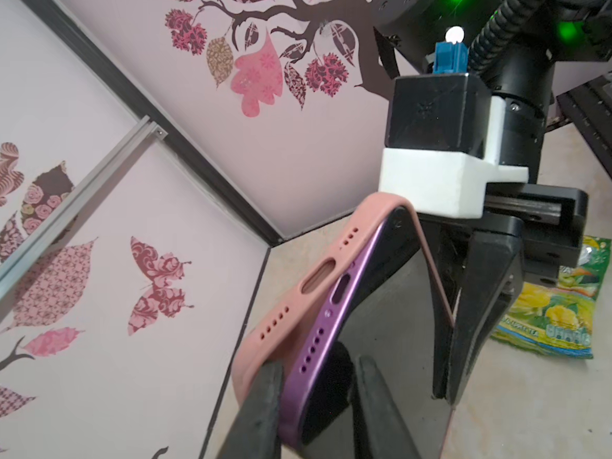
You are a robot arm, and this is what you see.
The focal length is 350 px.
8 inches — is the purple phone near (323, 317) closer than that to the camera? Yes
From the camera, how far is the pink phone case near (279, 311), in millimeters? It's roughly 105 millimeters from the lens.
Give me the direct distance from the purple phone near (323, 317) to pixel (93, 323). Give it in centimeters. Roughly 67.2 centimeters in a straight line.
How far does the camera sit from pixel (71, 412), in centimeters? About 58.6 centimeters from the camera.
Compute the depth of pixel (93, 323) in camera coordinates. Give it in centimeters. 63.9 centimeters or so.
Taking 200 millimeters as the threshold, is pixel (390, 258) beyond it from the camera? No
